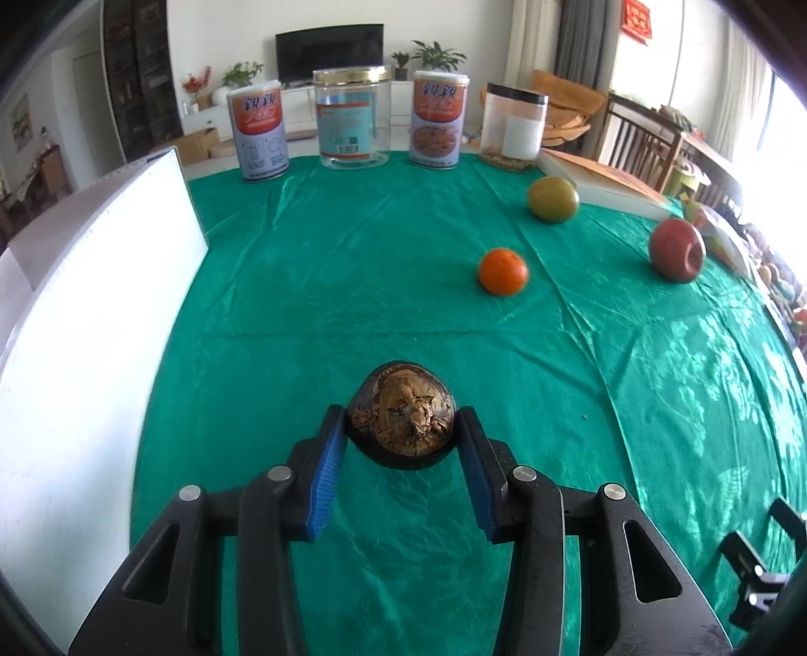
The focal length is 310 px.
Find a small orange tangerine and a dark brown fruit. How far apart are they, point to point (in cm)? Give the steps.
Small orange tangerine: at (503, 271), depth ≈ 18.7 cm
Dark brown fruit: at (401, 419), depth ≈ 10.4 cm
Gap in the image plane ≈ 9.5 cm
Depth gap = 18.7 - 10.4 = 8.3 cm
Distance = √(gap in the image plane² + depth gap²) = √(9.5² + 8.3²) = 12.6 cm
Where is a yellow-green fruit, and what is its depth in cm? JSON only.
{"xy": [553, 198], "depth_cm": 24.8}
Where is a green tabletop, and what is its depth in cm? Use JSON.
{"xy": [353, 283], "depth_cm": 20.5}
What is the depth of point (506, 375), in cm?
16.4
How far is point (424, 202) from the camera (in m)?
0.278
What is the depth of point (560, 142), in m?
1.340
